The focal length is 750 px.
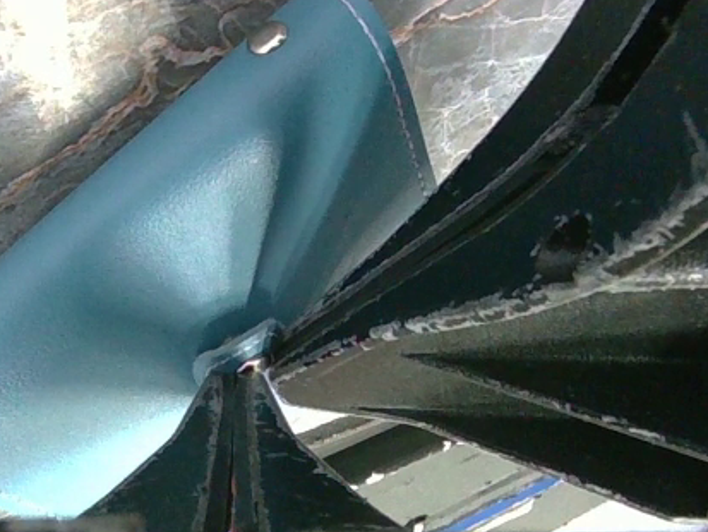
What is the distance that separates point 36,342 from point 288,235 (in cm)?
4.8

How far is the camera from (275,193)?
0.414 feet

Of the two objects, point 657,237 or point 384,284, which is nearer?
point 657,237

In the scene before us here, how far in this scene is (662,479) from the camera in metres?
0.13

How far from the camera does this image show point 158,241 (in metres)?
0.12

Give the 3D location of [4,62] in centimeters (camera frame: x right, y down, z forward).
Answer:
(-5.1, -3.0, 10.3)

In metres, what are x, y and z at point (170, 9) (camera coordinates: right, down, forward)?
(-0.029, -0.040, 0.115)

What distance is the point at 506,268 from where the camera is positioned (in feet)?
0.32

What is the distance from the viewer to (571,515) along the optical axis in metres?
0.38

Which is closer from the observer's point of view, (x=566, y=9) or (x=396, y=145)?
(x=396, y=145)

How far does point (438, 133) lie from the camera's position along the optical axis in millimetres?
171

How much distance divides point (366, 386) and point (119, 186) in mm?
57

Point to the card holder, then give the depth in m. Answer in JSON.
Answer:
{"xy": [88, 328], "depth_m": 0.122}

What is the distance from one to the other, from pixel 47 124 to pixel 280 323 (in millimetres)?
58

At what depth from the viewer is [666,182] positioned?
2.93 inches

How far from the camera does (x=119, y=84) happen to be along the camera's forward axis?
0.12 m

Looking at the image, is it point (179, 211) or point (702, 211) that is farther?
point (179, 211)

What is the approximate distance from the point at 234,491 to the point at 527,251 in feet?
0.15
